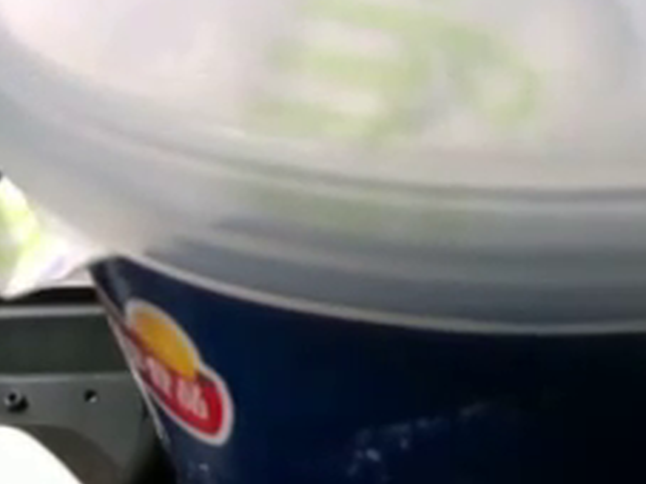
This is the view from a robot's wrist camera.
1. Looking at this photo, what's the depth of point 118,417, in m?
About 0.418 meters.
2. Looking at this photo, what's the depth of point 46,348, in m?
About 0.432 meters.
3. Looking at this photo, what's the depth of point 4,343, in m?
About 0.432 meters.
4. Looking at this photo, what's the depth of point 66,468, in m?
About 0.393 meters.
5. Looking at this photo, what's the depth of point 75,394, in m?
About 0.427 meters.
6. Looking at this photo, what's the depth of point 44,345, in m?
About 0.432 meters.
